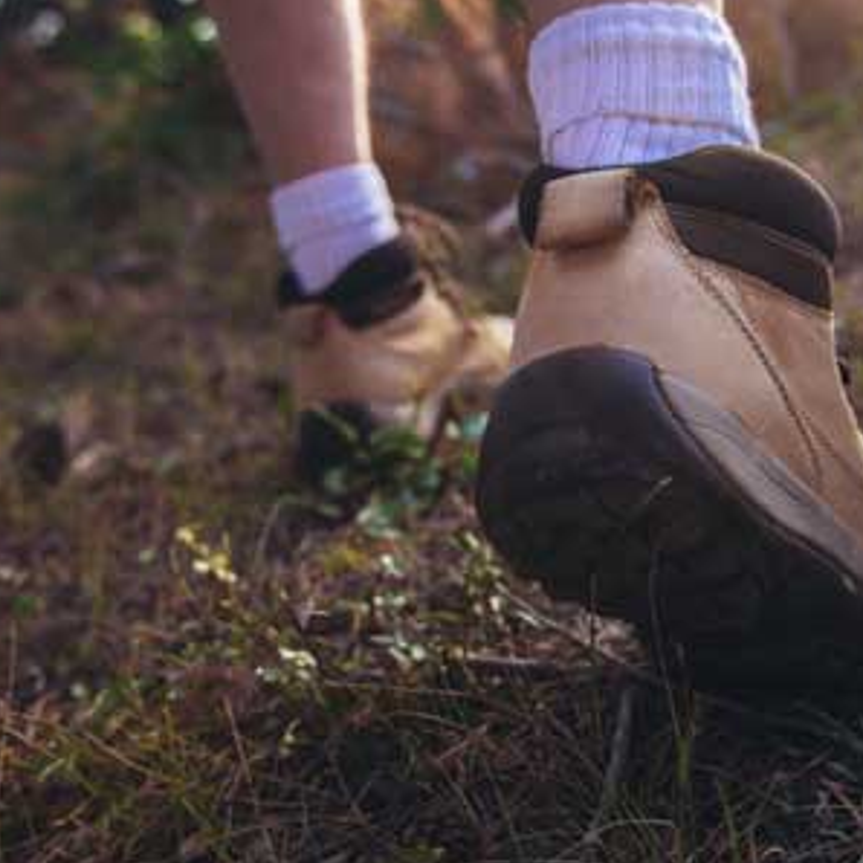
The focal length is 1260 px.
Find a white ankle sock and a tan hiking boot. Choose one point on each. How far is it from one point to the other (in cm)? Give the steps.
White ankle sock: pixel (638, 85), depth ≈ 48.8 cm
Tan hiking boot: pixel (699, 430), depth ≈ 42.6 cm
Offset in the image plane ≈ 13.3 cm
Depth offset = 48.8 - 42.6 = 6.2 cm
Straight-line distance = √(offset in the image plane² + depth offset²) = √(13.3² + 6.2²) = 14.7 cm
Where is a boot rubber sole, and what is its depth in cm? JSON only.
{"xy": [687, 531], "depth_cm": 42.6}
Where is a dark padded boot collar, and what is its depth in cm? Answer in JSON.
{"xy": [734, 215], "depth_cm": 48.0}
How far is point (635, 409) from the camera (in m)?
0.423
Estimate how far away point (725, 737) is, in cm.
49.4
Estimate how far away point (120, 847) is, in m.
0.510
